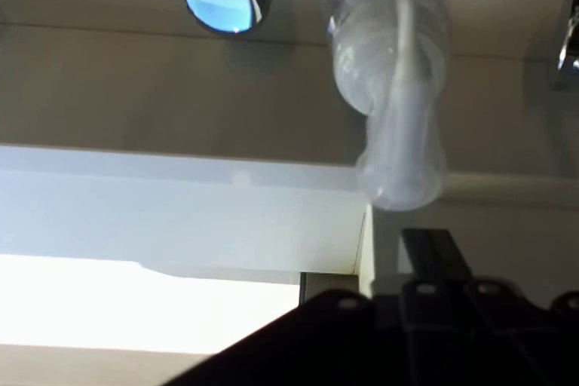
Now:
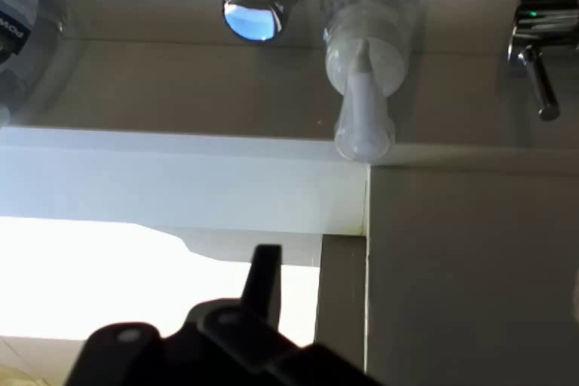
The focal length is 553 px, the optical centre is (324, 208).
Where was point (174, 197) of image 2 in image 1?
[118, 230]
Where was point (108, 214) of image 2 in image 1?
[32, 248]
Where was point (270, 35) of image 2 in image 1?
[245, 25]
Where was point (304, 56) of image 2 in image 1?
[288, 55]
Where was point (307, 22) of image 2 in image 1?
[291, 10]
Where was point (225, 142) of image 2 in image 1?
[185, 165]
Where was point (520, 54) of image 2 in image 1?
[576, 62]
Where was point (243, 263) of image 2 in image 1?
[204, 290]
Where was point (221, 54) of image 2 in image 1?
[180, 48]
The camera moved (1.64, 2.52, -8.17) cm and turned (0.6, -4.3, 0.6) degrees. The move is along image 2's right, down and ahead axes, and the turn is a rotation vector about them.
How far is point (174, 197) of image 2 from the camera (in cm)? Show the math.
Match in image 1: (118, 230)
Lens distortion: small
With the camera's turn undone = (118, 230) rotated by (-0.6, 4.3, -0.6) degrees = (164, 237)
Parallax in y = 237 - 197 = 40 px
Pixels from centre = 237 - 208 = 29 px
Depth = (focal length * move down - pixels from centre * move ahead) / parallax = (553 * 2.52 - 29 * (-8.17)) / 40 = (1393.56 - (-236.93)) / 40 = 1630.49 / 40 = 40.8 cm
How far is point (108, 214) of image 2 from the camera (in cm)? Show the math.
Match in image 1: (32, 248)
Lens distortion: small
With the camera's turn undone = (32, 248) rotated by (-0.6, 4.3, -0.6) degrees = (83, 255)
Parallax in y = 255 - 214 = 41 px
Pixels from centre = 255 - 208 = 47 px
Depth = (focal length * move down - pixels from centre * move ahead) / parallax = (553 * 2.52 - 47 * (-8.17)) / 41 = (1393.56 - (-383.99)) / 41 = 1777.55 / 41 = 43.4 cm
